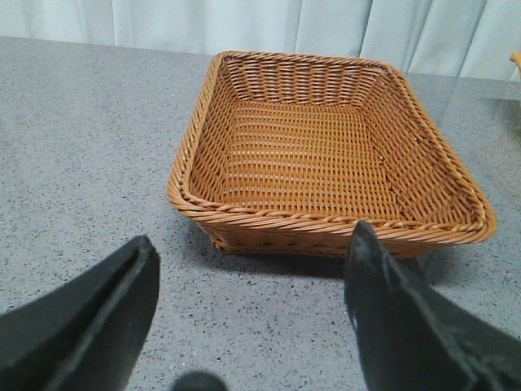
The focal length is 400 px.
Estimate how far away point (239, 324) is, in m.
0.28
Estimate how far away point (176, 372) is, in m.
0.25
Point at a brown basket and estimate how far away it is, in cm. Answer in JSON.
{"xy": [303, 146], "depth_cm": 45.9}
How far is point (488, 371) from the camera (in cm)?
6.2
